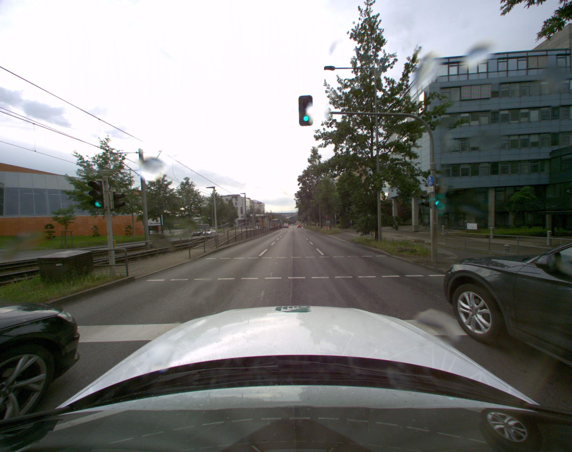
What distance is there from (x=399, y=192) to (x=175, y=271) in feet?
46.3

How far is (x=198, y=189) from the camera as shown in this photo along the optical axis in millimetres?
53436

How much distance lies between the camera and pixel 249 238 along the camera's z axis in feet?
82.9

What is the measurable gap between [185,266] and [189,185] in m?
51.0

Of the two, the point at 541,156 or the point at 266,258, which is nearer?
the point at 266,258

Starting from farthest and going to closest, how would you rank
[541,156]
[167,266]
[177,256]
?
1. [541,156]
2. [177,256]
3. [167,266]

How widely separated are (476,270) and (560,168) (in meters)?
41.2

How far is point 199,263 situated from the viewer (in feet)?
30.0

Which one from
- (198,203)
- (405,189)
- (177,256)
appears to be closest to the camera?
(177,256)

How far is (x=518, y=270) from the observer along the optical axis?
2.31 metres

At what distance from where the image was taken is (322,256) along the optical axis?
34.1 ft

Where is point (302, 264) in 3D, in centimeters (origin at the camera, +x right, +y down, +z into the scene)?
(48, 154, 839)

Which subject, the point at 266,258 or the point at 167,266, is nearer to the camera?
the point at 167,266

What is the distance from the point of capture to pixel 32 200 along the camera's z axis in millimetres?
47563

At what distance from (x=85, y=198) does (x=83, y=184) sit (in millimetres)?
2336

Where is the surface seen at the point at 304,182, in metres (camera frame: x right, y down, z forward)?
(2.88, -8.51, 43.34)

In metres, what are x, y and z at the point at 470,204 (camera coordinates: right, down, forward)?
(26.00, -2.91, 30.79)

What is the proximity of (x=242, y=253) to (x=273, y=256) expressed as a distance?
101 inches

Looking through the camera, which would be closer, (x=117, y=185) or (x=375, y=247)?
(x=375, y=247)

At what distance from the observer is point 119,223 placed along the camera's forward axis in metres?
44.9

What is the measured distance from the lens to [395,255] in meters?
10.2

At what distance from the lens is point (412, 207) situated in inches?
549

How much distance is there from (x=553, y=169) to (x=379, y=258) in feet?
125
